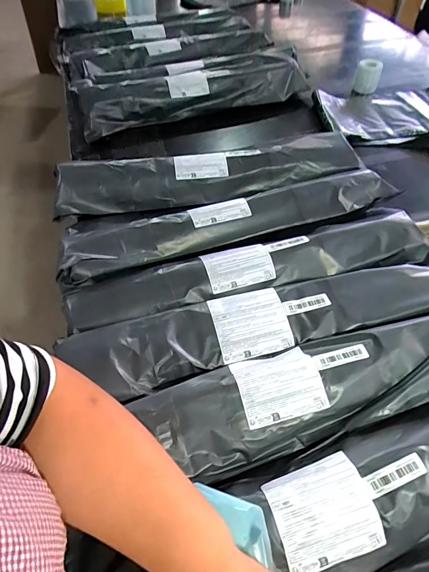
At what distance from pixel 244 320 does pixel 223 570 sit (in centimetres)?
27.9

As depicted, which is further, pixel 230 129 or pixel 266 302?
pixel 230 129

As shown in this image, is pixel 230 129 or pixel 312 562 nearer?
pixel 312 562

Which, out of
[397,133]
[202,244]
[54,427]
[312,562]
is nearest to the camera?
[54,427]

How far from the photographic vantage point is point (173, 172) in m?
0.681

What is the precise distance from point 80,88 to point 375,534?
975 mm

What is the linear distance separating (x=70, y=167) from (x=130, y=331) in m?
0.403

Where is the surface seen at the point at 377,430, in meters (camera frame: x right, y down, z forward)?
(0.191, 0.169, 0.427)

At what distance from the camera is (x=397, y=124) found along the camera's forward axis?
2.978 feet

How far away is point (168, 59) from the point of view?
0.974m

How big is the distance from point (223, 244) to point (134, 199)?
0.685 ft

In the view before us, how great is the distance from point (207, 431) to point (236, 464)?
0.049 m

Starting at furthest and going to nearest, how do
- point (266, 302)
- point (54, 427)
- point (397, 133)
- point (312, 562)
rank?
1. point (397, 133)
2. point (266, 302)
3. point (312, 562)
4. point (54, 427)

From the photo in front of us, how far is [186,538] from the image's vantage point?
0.911 ft

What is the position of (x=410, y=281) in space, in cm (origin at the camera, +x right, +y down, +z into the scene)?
(29.4, -0.6, 54.6)

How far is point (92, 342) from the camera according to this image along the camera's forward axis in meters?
0.474

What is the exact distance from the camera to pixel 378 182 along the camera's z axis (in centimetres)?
66.4

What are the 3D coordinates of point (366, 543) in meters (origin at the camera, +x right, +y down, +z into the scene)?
(0.146, 0.247, 0.349)

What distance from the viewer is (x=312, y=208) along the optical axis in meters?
0.626

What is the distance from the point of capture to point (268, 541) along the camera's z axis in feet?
1.121

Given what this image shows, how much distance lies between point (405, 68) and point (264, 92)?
0.455 metres

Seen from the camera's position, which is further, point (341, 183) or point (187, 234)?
point (341, 183)

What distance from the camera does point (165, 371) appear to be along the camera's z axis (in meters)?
0.457
